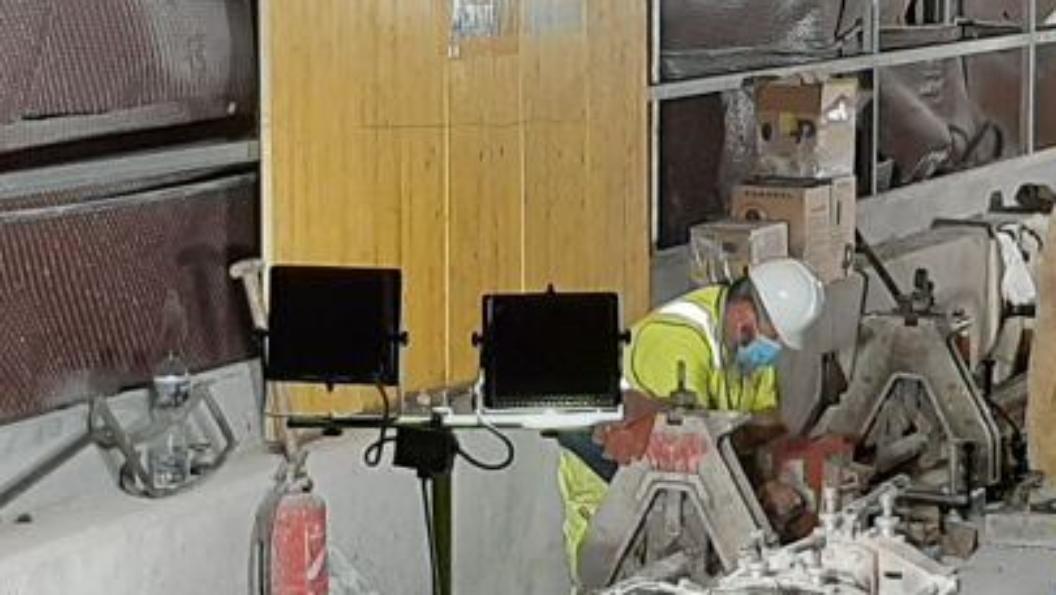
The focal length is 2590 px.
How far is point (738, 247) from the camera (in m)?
9.719
